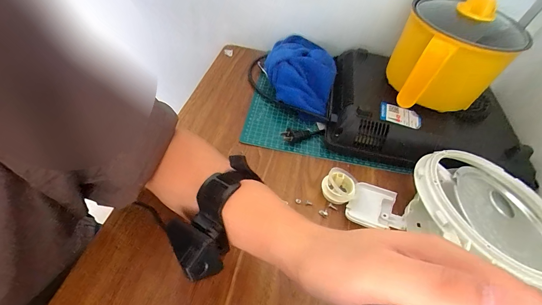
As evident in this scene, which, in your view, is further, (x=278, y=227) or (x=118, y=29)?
(x=118, y=29)

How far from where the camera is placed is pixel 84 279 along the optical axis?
0.313 meters

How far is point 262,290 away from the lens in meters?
0.321

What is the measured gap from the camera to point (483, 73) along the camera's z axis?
1.274 feet

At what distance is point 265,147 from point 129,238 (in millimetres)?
227

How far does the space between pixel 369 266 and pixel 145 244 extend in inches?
11.18

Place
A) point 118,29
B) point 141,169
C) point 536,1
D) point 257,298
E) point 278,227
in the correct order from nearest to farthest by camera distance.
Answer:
point 278,227, point 141,169, point 257,298, point 536,1, point 118,29

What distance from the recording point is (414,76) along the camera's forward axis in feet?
1.279

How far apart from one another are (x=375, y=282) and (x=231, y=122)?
0.401 metres

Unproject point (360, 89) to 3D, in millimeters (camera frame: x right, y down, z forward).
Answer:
(206, -145, 647)

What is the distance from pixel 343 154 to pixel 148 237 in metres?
0.309

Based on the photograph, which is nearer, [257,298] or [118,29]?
[257,298]

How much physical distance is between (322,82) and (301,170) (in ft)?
0.587

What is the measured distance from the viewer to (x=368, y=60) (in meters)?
0.579

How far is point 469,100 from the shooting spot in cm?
44.0

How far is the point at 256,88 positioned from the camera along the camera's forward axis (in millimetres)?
570

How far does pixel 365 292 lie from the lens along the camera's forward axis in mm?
140

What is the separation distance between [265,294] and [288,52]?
0.423 metres

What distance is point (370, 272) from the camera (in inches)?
5.48

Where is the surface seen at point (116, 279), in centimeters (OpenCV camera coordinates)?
(-17.3, 14.2, 31.5)

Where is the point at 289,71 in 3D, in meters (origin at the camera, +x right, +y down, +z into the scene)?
(0.034, -0.151, 0.524)

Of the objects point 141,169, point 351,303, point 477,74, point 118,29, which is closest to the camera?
point 351,303

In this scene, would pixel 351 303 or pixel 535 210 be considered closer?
pixel 351 303
